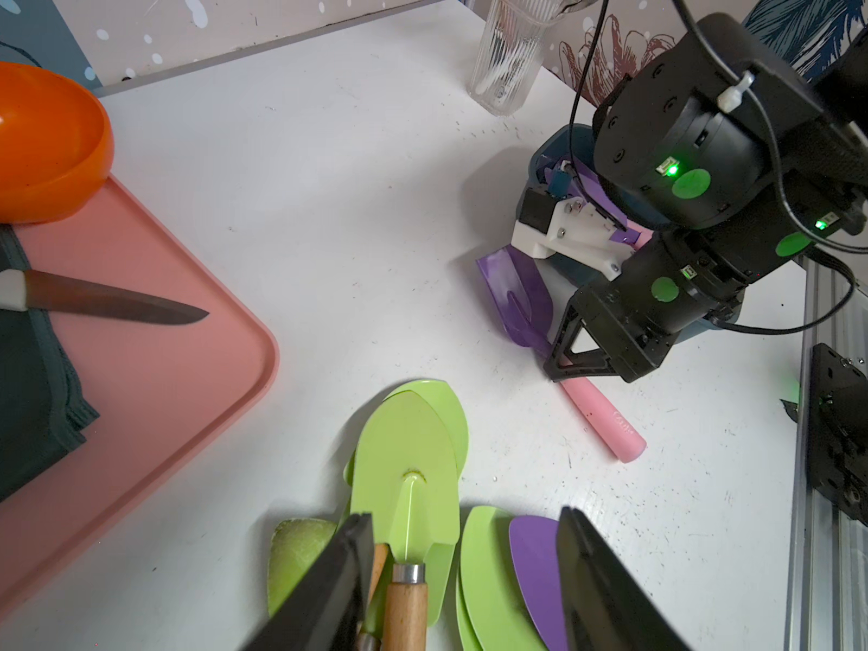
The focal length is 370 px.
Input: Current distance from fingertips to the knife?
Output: approximately 11.1 in
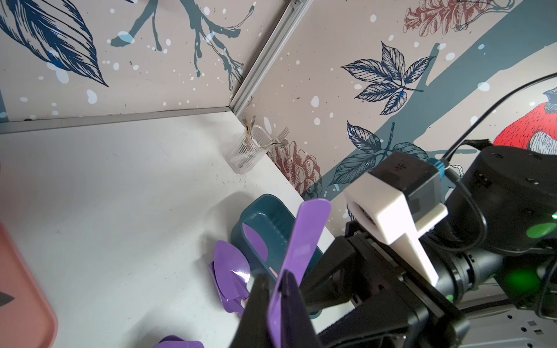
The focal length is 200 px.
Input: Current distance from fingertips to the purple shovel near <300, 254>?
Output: approximately 0.7 in
